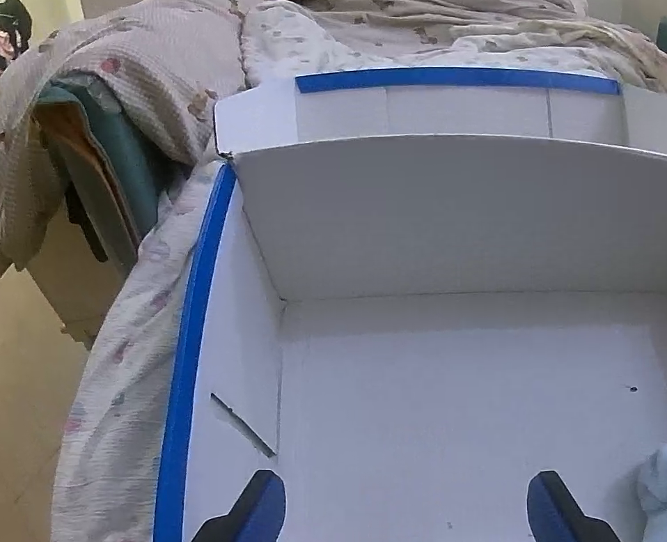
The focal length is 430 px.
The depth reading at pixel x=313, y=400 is 248 mm.
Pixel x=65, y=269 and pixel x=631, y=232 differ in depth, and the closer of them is pixel x=631, y=232.
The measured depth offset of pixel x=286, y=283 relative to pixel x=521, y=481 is 84 mm.
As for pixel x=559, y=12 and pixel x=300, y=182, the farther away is pixel x=559, y=12.
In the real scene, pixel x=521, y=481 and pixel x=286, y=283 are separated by 187 mm, point to point.
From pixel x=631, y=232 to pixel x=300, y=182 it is 197 mm.
